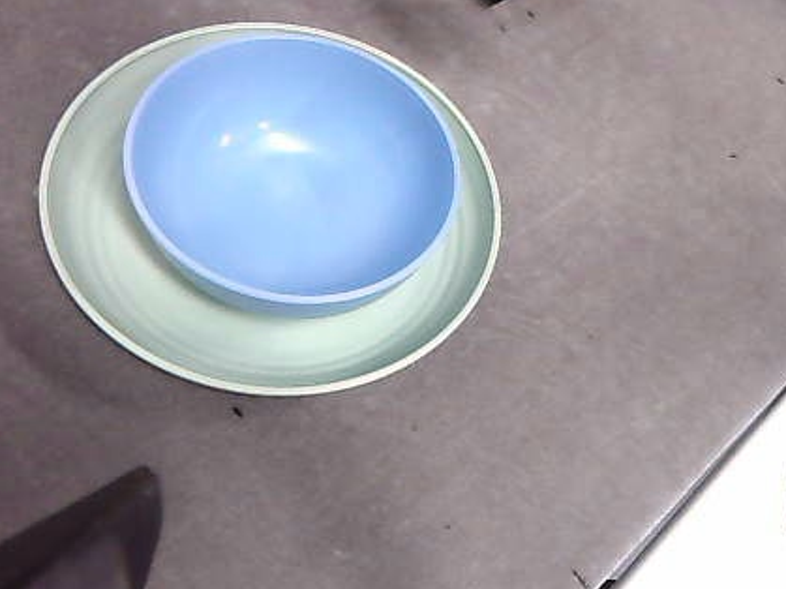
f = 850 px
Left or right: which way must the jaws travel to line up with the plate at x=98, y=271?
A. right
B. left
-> B
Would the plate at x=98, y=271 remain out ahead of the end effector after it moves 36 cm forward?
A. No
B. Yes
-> A
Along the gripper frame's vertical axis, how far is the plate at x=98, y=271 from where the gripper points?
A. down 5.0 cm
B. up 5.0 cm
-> A
